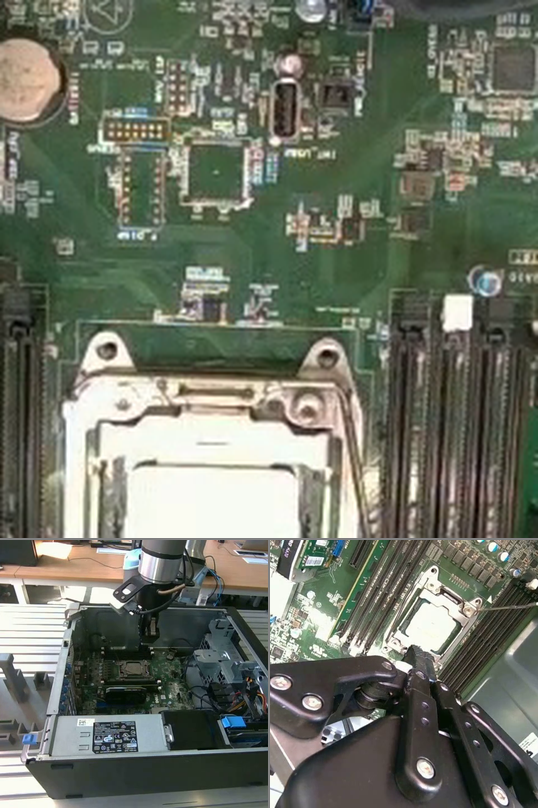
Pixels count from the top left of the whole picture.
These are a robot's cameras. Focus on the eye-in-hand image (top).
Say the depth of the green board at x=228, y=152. Around 24.4 cm.
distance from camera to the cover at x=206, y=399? Around 24.3 cm.
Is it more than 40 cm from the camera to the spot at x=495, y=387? No.
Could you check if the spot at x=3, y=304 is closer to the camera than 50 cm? Yes.
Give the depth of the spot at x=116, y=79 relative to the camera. Around 24.2 cm.
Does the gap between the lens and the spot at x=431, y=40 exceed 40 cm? No.
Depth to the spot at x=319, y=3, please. Around 23.8 cm.
